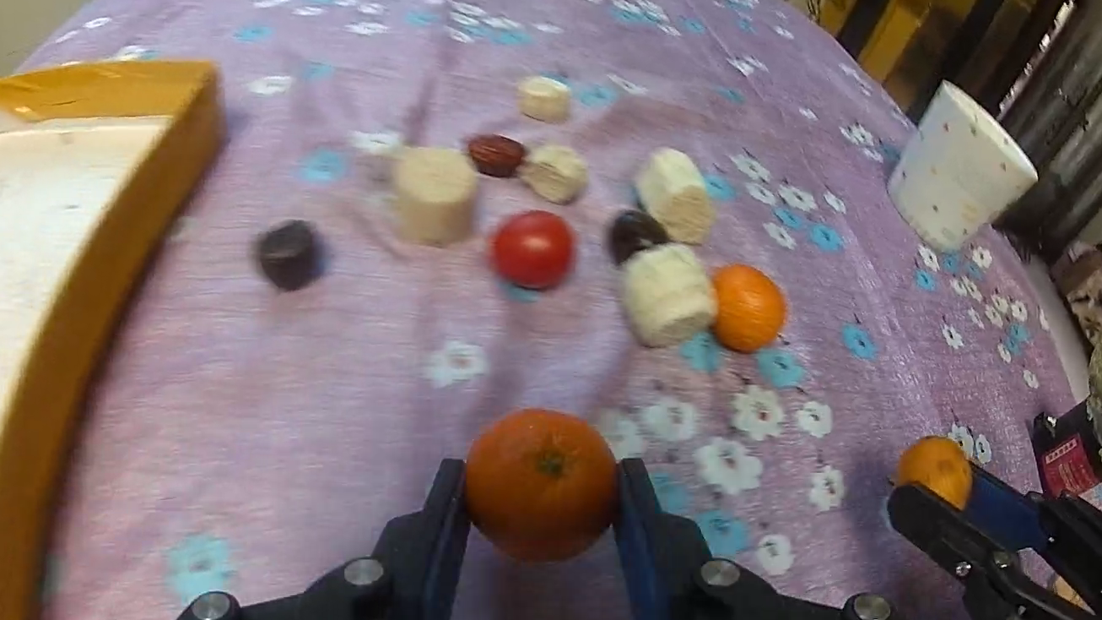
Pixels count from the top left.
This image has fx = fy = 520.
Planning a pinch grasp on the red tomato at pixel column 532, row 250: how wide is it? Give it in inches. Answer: 1.2
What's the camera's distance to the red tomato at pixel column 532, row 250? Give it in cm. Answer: 18.4
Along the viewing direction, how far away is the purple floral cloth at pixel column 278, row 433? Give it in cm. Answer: 14.8
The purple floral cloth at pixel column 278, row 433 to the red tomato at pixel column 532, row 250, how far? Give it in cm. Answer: 10.7
